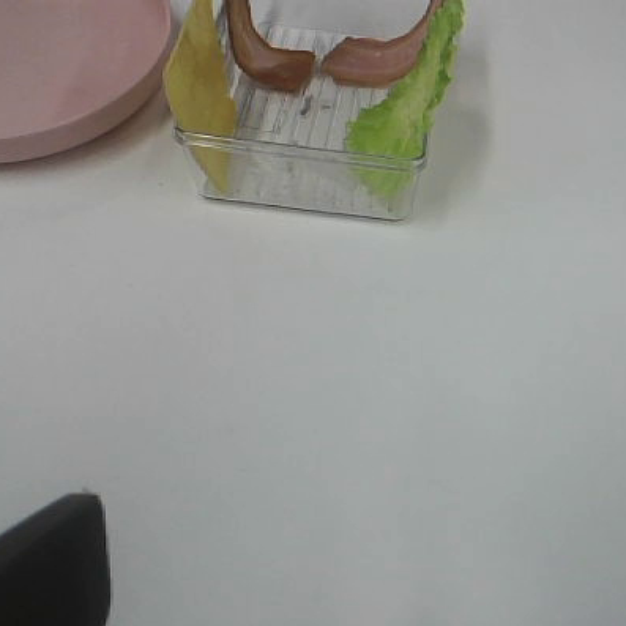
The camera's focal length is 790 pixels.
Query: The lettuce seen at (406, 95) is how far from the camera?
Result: 437 mm
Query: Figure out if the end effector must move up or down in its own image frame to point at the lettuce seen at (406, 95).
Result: up
